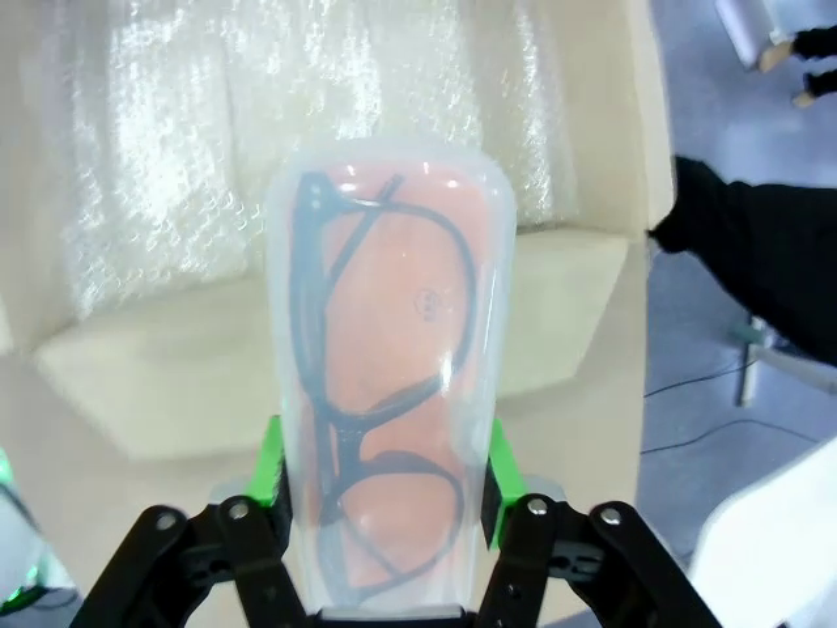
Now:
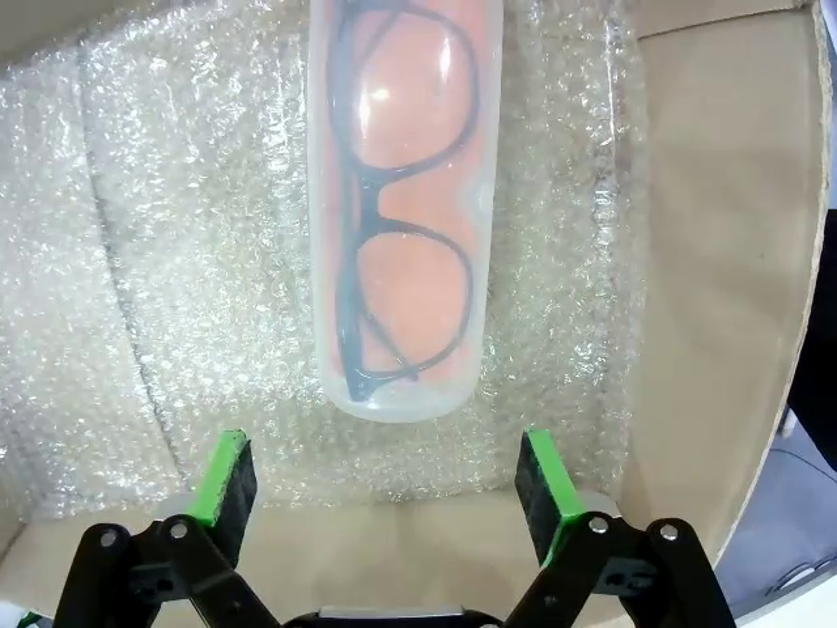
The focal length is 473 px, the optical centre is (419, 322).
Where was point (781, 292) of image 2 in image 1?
[613, 19]
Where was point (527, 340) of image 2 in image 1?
[494, 112]
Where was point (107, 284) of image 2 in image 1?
[220, 89]
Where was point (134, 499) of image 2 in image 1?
[198, 279]
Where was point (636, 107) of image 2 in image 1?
out of view
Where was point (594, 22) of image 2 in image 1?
out of view
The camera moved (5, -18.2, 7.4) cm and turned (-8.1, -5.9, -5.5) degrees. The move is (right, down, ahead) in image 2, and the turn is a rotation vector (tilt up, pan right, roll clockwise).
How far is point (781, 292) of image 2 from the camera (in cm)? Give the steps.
Same point in image 1: (613, 19)
Lens distortion: too large to triangulate
Depth ≈ 10.3 cm
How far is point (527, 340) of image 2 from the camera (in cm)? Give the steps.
Same point in image 1: (494, 112)
Lens distortion: too large to triangulate
Depth ≈ 19.0 cm
